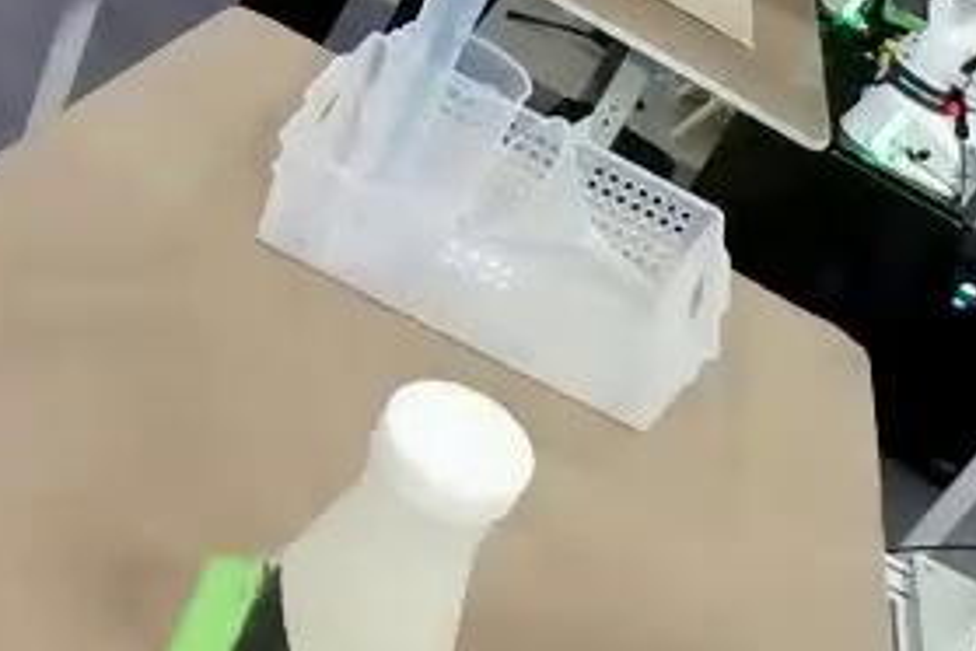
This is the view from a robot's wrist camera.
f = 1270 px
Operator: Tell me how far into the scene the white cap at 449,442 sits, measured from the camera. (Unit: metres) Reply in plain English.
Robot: The white cap at 449,442 is at a depth of 0.393 metres.
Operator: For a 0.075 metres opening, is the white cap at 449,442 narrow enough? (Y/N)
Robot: Y.
